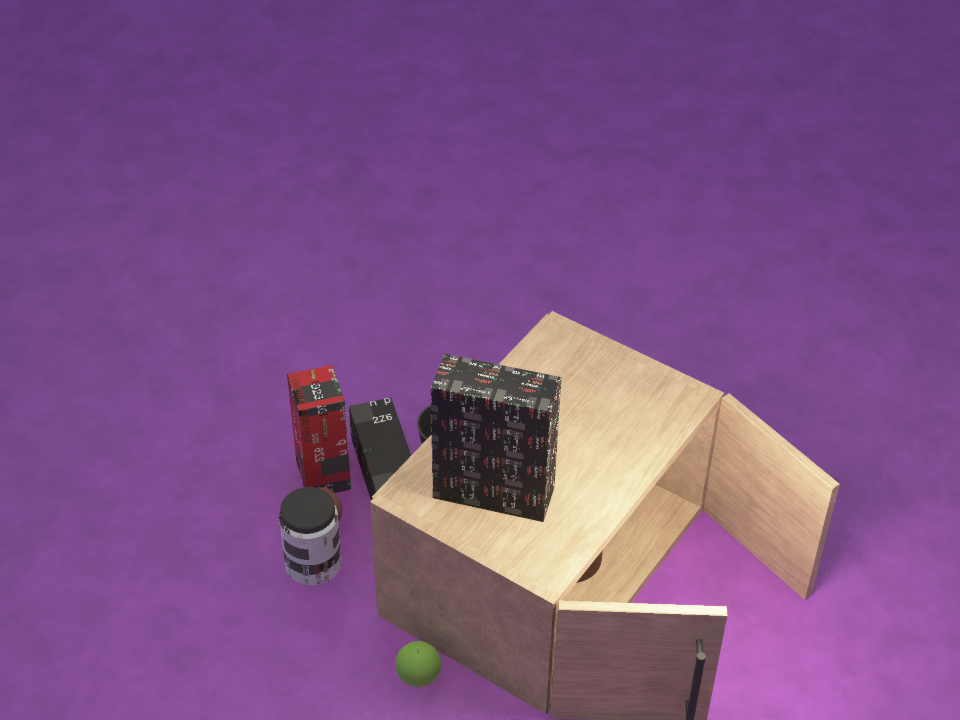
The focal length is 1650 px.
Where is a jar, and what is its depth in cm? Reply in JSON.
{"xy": [310, 536], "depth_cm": 228.9}
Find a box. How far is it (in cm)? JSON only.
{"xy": [494, 436], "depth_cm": 204.4}
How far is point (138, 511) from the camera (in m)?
2.465
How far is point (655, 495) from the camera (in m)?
2.473
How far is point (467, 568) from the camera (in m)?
2.116
